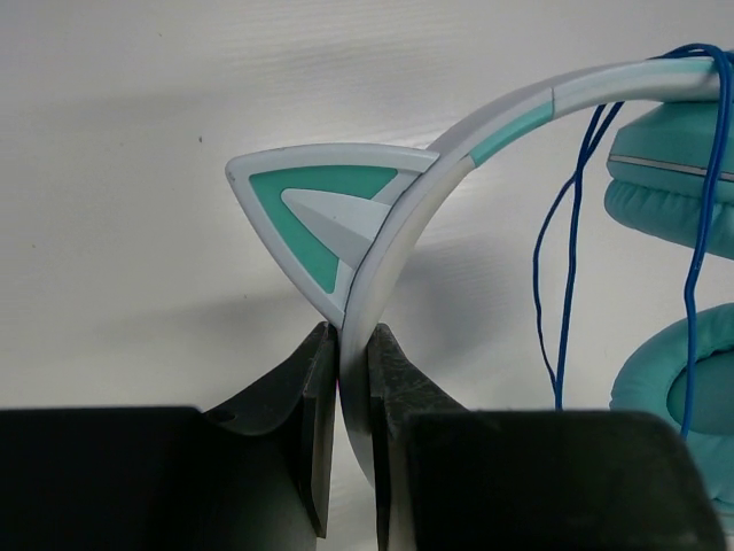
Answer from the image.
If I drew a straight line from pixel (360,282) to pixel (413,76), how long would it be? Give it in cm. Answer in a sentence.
The segment joining pixel (360,282) and pixel (413,76) has a length of 20.0 cm.
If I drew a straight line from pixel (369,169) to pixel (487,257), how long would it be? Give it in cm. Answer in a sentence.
The segment joining pixel (369,169) and pixel (487,257) has a length of 18.5 cm.
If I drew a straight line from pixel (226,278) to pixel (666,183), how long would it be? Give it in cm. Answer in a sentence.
The segment joining pixel (226,278) and pixel (666,183) has a length of 20.0 cm.
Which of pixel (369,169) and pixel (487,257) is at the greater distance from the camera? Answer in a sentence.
Between pixel (369,169) and pixel (487,257), the one lying at greater depth is pixel (487,257).
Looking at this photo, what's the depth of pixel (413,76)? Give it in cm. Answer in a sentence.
From where the picture was taken, pixel (413,76) is about 27.2 cm away.
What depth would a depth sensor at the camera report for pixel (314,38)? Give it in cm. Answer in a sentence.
Pixel (314,38) sits 25.7 cm from the camera.
